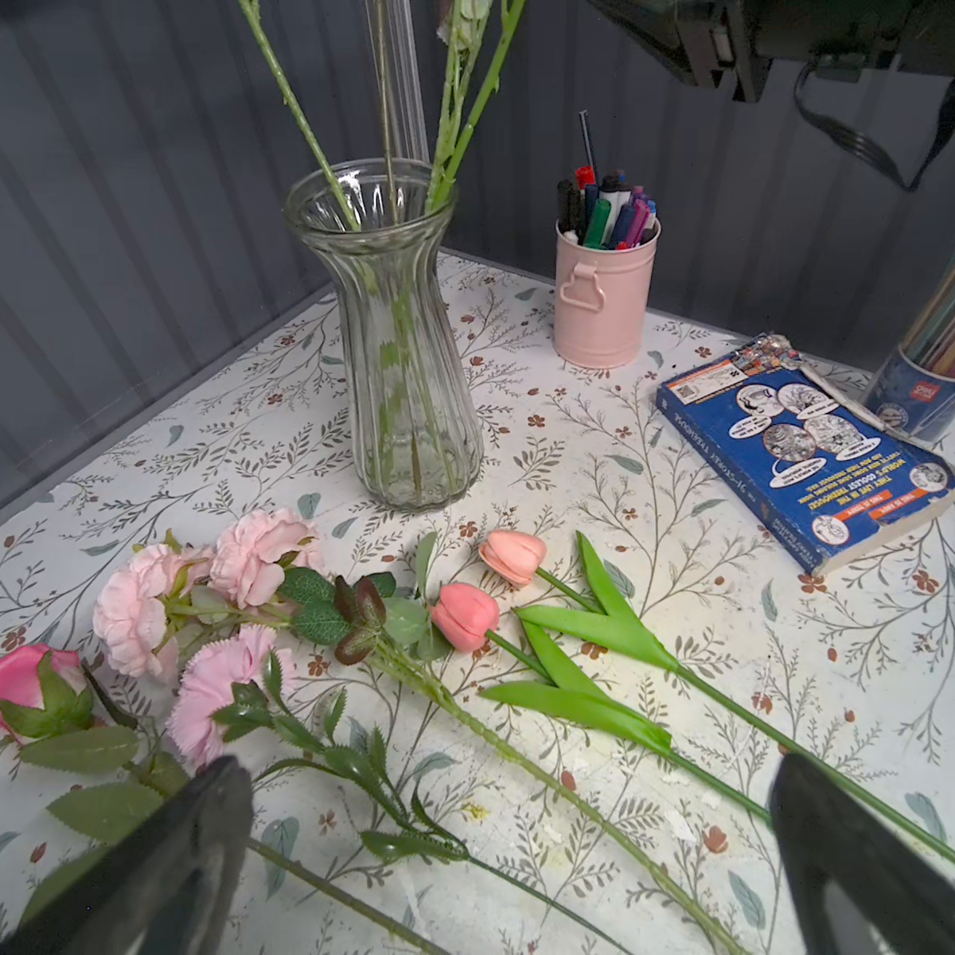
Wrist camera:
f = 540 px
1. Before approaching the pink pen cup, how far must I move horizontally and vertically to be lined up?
Right by 86 mm and up by 20 mm
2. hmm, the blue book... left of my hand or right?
Right
